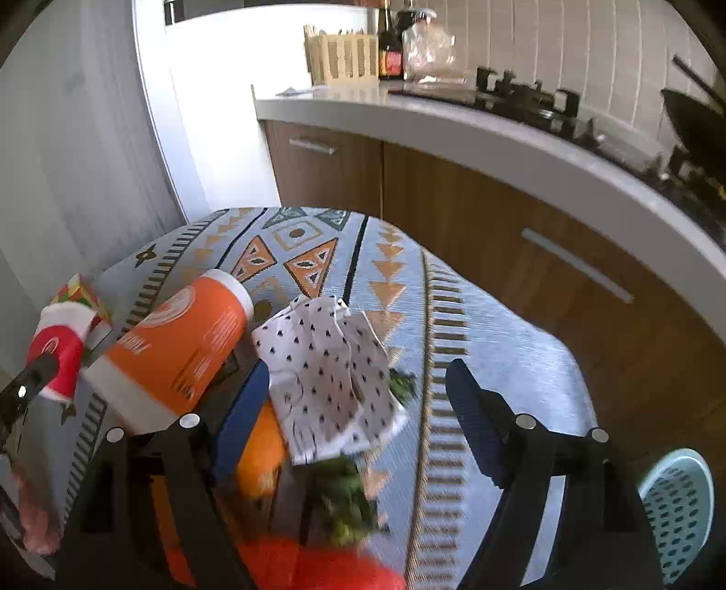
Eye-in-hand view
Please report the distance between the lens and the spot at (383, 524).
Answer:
About 11.8cm.
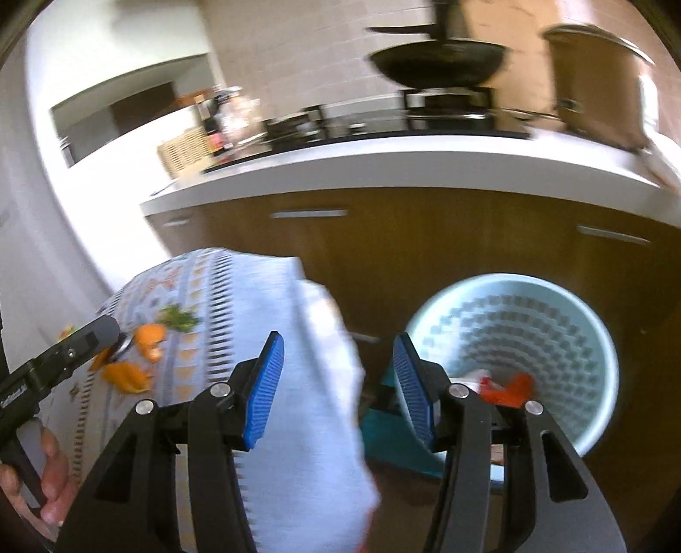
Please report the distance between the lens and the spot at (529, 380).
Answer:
About 34.2cm.
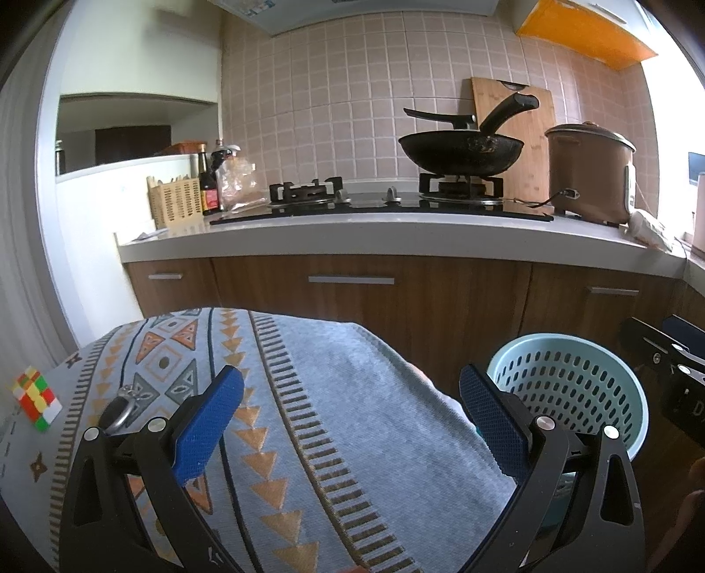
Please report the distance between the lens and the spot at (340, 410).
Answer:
About 22.0cm.
